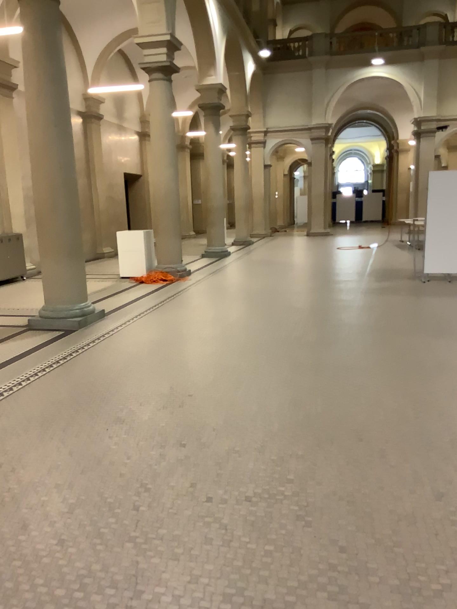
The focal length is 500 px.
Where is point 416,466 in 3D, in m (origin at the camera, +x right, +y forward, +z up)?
(1.06, 2.83, -0.95)

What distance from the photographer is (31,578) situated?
209 cm

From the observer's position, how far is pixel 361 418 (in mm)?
3463

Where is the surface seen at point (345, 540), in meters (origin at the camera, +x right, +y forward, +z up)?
(0.52, 2.24, -1.08)

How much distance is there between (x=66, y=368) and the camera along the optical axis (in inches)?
187

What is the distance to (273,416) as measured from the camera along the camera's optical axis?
3.56 meters

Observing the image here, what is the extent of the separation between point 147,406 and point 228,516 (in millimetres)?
1530

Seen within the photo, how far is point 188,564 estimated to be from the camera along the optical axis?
84.4 inches

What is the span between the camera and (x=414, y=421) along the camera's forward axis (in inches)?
134

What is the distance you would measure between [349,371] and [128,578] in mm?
2820

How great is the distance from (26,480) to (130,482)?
60 cm

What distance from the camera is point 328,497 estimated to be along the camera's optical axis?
2.56 metres

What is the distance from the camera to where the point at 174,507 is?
254 cm

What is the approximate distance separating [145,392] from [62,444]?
97 cm

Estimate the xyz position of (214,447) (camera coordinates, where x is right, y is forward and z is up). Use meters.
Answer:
(-0.08, 3.15, -0.94)

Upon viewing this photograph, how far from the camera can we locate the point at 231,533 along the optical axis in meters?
2.33
